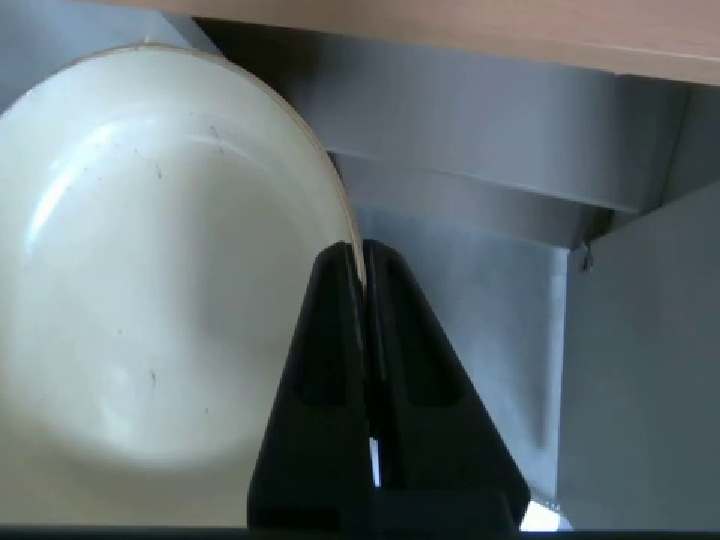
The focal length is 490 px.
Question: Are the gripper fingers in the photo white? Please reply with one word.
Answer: Black

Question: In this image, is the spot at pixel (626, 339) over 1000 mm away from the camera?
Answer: No.

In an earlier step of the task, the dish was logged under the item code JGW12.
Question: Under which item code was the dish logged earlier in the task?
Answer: The dish was logged under the item code JGW12.

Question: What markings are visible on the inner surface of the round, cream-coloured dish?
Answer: Small dark scratches and specks

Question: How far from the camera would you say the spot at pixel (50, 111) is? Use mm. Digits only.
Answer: 163

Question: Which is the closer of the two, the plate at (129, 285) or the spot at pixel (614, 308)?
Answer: plate at (129, 285)

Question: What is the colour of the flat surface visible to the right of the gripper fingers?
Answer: Grey

